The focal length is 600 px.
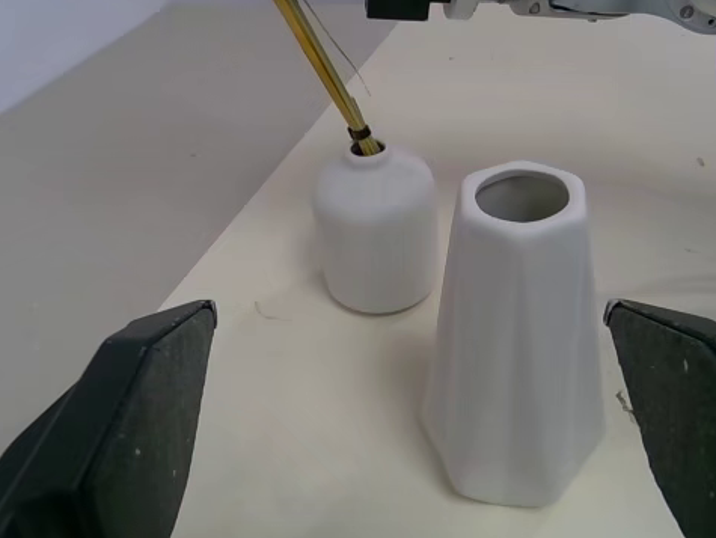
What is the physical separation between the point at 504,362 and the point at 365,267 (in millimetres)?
128

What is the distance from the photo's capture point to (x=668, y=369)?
0.279 feet

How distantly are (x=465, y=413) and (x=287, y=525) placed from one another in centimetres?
9.9

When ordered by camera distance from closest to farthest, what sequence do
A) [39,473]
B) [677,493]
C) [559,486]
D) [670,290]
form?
[39,473] < [677,493] < [559,486] < [670,290]

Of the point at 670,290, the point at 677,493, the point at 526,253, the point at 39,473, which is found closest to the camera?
the point at 39,473

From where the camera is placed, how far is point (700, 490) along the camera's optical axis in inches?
3.03

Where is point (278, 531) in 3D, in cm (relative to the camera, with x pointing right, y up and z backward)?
(-3.6, -11.8, -26.4)

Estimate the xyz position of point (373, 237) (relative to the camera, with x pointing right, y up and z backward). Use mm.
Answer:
(8, 17, -316)

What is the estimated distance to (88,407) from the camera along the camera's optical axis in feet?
0.212

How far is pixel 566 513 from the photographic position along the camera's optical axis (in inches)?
10.04

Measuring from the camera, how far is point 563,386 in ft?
0.737

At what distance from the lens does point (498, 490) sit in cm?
25.4

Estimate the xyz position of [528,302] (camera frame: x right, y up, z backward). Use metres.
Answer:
(0.057, -0.011, -0.199)

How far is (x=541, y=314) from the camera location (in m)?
0.203

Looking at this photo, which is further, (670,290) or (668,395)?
(670,290)

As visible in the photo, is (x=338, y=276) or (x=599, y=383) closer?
(x=599, y=383)

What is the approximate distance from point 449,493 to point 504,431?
0.179ft

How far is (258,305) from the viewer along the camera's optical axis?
1.236 ft

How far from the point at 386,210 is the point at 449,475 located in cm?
13.4

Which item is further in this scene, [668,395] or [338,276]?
[338,276]

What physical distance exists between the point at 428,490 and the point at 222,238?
9.55 inches

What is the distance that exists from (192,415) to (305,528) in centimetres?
19.8

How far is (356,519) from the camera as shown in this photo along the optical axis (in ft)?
0.867
